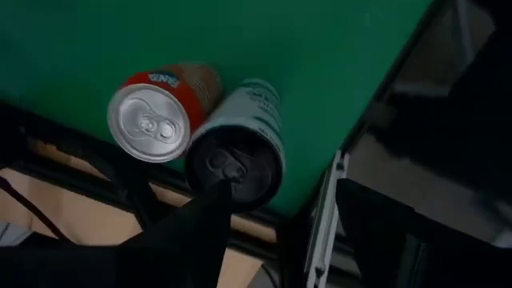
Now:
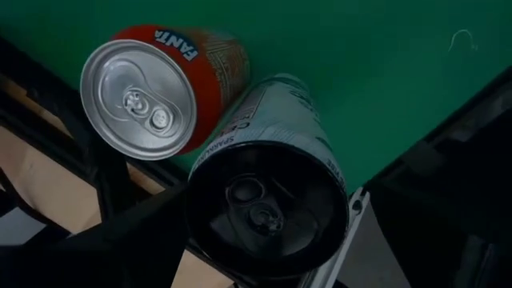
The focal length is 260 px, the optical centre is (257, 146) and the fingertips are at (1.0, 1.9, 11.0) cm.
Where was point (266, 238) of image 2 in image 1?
[240, 184]
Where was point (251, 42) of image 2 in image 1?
[219, 62]
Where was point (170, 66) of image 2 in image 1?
[164, 95]
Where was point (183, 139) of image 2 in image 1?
[185, 141]
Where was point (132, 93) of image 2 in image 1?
[144, 118]
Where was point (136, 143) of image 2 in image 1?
[153, 152]
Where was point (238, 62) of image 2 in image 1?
[210, 80]
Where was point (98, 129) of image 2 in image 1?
[126, 149]
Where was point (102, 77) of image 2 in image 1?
[121, 113]
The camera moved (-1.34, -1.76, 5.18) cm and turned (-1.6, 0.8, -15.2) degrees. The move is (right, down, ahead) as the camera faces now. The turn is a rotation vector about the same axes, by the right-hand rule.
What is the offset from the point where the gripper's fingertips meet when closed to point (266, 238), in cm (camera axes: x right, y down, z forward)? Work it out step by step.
Same point in image 1: (240, 184)
Lens distortion: small
With the camera's turn undone = (240, 184) rotated by (1.6, -0.8, 15.2) degrees = (228, 170)
Disparity in y = 170 − 238 = -68 px
Pixels from centre = 170 − 146 = 24 px
Depth = (focal length × move down − pixels from centre × move ahead) / disparity = (260 × (-1.76) − 24 × 5.18) / (-68) = (-457.6 − 124.32) / (-68) = -581.92 / (-68) = 8.6 cm
Right of the camera = (x − centre x) × depth / focal length = (266 − 257) × 8.6 / 260 = 0.3 cm
Down from the camera = (y − centre y) × depth / focal length = (238 − 146) × 8.6 / 260 = 3.0 cm
From the fingertips = (right, down, depth) − fingertips = (0.3, 3.0, 8.6) − (1.0, 1.9, 11.0) = (-0.7, 1.1, -2.4) cm
Between the fingers? maybe
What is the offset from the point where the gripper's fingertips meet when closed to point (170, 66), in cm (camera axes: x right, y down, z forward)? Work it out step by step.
Same point in image 1: (164, 95)
Lens distortion: small
With the camera's turn undone = (164, 95) rotated by (1.6, -0.8, 15.2) degrees = (177, 64)
Disparity in x = 177 − 170 = 7 px, too small to triangulate
Depth by eye ≈ 10.1 cm
Right of the camera = (x − centre x) × depth / focal length = (170 − 257) × 10.1 / 260 = -3.4 cm
Down from the camera = (y − centre y) × depth / focal length = (66 − 146) × 10.1 / 260 = -3.1 cm
From the fingertips = (right, down, depth) − fingertips = (-3.4, -3.1, 10.1) − (1.0, 1.9, 11.0) = (-4.4, -5.0, -0.9) cm
Between the fingers? no
